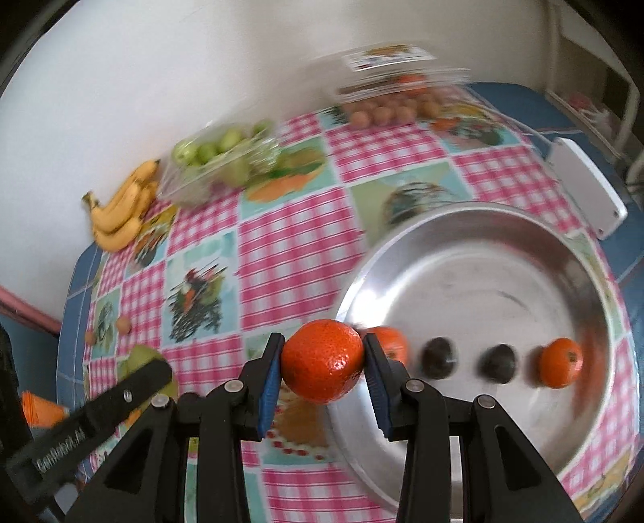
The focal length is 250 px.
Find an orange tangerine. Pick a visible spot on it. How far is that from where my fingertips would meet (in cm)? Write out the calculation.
Where the fingertips would meet: at (322, 344), depth ≈ 12.9 cm
Orange tangerine: at (322, 366), depth ≈ 9.7 cm
Ahead = object depth − fingertip depth = 9.7 − 12.9 = -3.2 cm
Right of the fingertips ≈ 0.0 cm
Down from the fingertips ≈ 0.0 cm
Total distance = √(ahead² + right² + down²) = √((-3.2)² + 0.0² + 0.0²) = 3.2 cm
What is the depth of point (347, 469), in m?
0.116
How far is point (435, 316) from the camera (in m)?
0.169
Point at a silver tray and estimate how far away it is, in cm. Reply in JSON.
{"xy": [482, 241], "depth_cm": 16.8}
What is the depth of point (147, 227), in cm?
35.9
